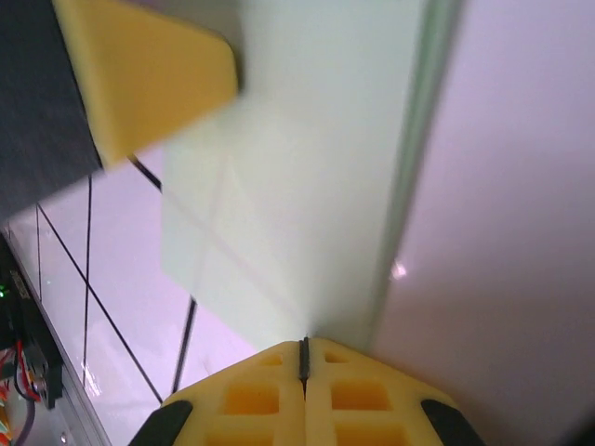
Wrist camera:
<question>From the point at column 145, row 137, how far is the paper @ column 307, row 186, in cm?</question>
<answer>~3.9 cm.</answer>
<question>Find the distance between the point at column 63, row 319 and the camera. Measure in cm.</question>
<answer>~27.3 cm.</answer>
<question>The point at column 145, row 137 — depth, in cm?</question>
<answer>~8.3 cm.</answer>
